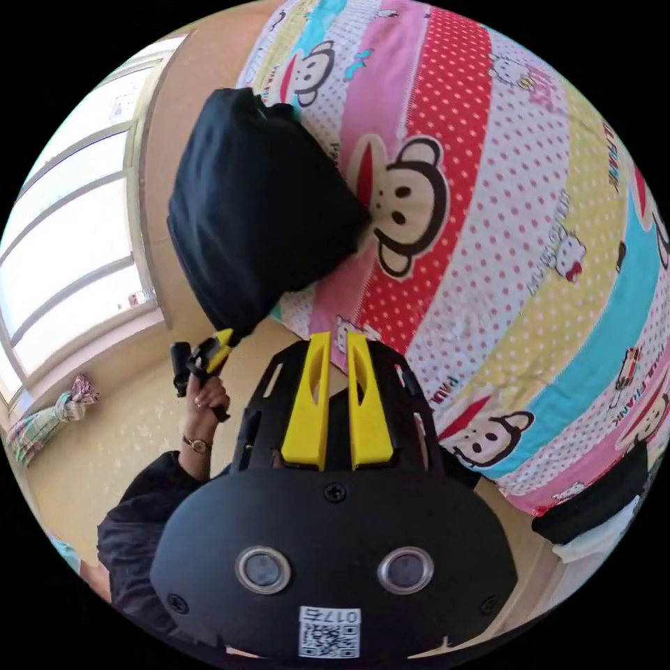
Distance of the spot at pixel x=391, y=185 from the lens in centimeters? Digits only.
13.8
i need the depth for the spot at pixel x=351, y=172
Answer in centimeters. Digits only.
15.4
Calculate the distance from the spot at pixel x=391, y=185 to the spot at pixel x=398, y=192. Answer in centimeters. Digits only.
1.0
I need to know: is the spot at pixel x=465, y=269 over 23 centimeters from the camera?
no
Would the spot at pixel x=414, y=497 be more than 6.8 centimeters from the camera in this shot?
no
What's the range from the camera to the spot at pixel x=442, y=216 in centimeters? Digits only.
12.3
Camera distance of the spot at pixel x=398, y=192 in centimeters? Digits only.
13.8
